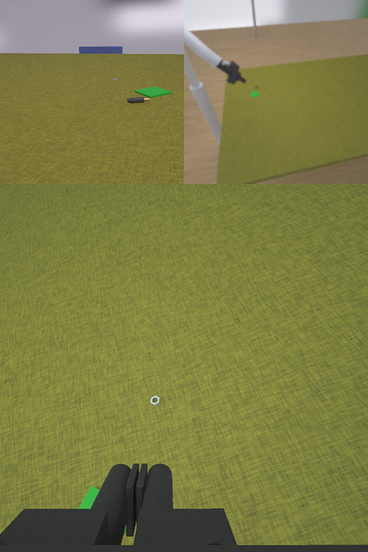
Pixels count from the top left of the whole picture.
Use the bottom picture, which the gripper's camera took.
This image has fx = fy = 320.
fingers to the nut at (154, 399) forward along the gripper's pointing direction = 23.9 cm
